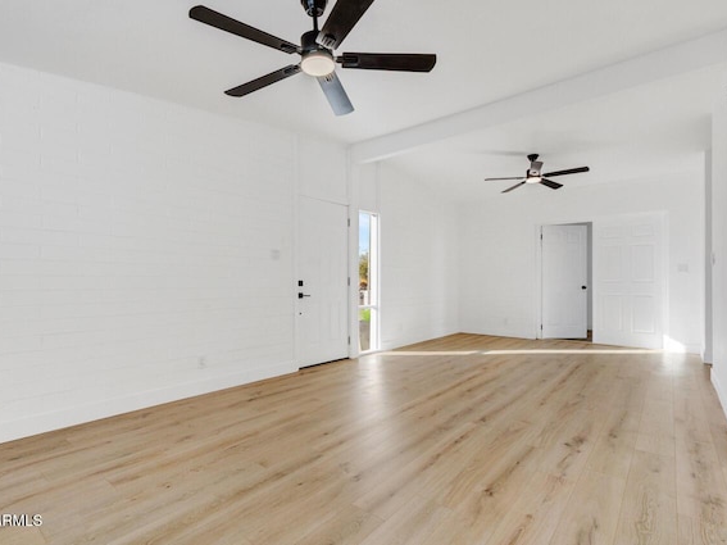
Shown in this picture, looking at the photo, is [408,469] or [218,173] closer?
[408,469]

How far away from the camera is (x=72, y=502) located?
209 cm

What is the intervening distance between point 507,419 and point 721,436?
1432 millimetres

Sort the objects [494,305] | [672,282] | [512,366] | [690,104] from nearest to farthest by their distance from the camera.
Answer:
1. [690,104]
2. [512,366]
3. [672,282]
4. [494,305]

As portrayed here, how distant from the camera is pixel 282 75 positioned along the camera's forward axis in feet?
8.84

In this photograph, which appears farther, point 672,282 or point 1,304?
point 672,282

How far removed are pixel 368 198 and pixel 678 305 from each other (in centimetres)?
505

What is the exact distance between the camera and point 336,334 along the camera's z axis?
5.51 metres

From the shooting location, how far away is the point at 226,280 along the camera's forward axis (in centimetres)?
425

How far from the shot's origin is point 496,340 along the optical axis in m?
7.37

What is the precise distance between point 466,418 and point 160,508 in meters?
2.22

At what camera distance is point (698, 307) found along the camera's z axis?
6013 millimetres

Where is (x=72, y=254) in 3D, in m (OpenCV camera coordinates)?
(-2.39, -0.15, 3.27)

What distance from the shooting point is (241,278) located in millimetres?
4392

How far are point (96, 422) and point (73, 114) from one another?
8.36 feet

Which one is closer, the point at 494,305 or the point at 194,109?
the point at 194,109

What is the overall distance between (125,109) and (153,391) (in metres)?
2.57

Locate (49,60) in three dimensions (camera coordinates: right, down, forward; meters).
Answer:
(-2.40, -1.61, 3.03)

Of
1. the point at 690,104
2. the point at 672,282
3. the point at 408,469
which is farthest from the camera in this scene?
the point at 672,282

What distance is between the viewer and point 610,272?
6.83 m

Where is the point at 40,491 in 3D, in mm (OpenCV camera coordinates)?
(-1786, 1212, 2196)

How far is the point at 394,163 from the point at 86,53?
423cm

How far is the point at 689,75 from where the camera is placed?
3199 mm
